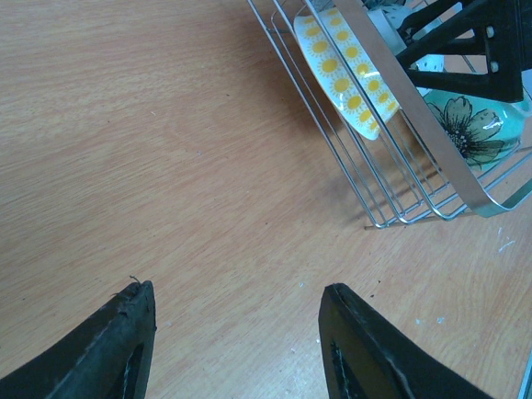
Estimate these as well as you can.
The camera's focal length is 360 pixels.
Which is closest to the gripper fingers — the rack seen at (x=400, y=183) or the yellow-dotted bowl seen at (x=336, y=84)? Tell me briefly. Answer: The yellow-dotted bowl sits closer.
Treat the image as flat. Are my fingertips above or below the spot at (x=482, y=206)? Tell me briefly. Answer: In the image, the fingertips are below the spot at (x=482, y=206).
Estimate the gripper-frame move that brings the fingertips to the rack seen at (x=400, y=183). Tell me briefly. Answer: It's 162 mm right, 93 mm down and 254 mm forward.
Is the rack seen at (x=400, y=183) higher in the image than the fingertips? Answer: Yes.
